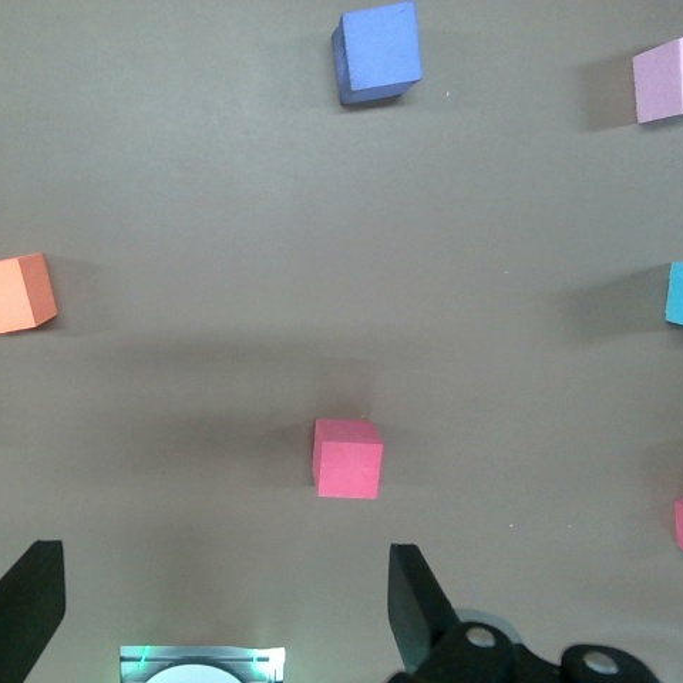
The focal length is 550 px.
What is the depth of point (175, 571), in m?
0.63
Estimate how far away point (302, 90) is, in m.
0.50
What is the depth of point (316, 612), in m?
0.65
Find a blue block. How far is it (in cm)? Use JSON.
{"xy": [374, 41], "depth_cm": 44.0}
